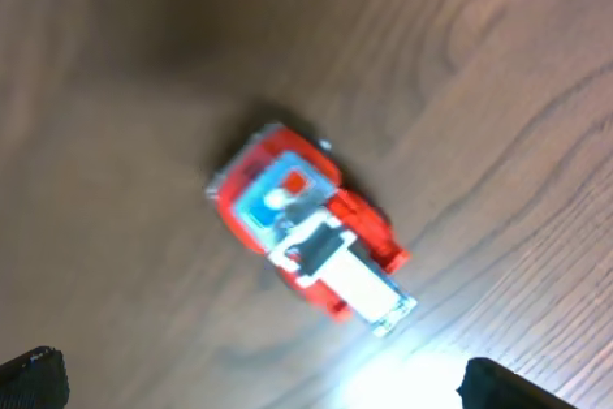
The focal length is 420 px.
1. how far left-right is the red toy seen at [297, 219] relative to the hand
Right 0.6 in.
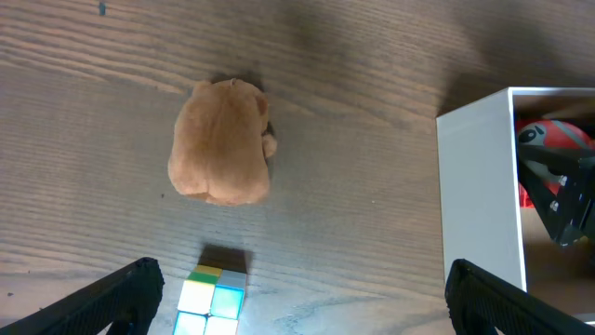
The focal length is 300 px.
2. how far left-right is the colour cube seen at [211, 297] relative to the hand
Left 2.9 in.
